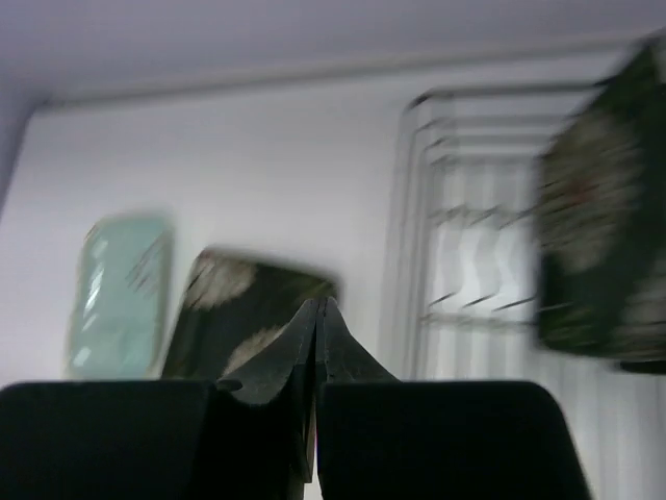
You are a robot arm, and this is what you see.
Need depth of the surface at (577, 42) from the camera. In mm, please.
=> 448 mm
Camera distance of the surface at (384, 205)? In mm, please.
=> 459 mm
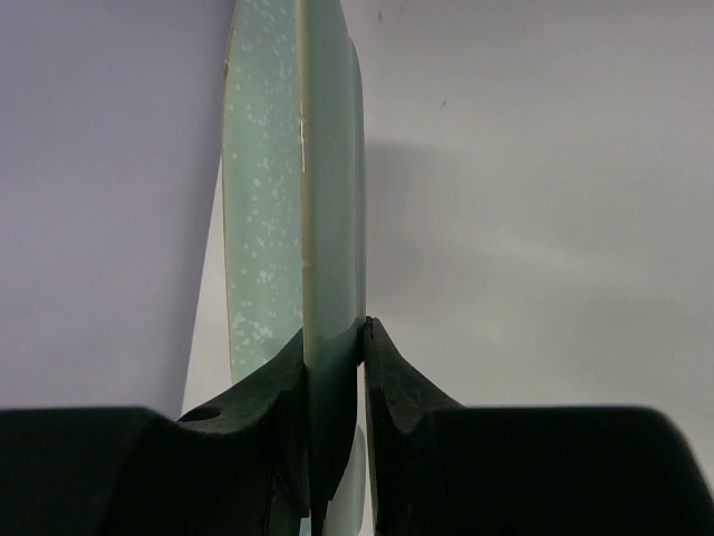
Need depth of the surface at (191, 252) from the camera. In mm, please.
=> 495 mm
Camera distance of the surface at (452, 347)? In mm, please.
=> 272 mm
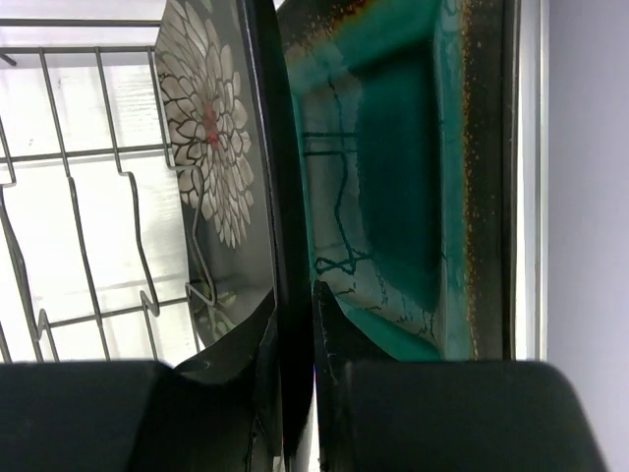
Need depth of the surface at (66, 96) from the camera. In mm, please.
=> 254 mm
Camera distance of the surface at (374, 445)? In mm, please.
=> 30 mm
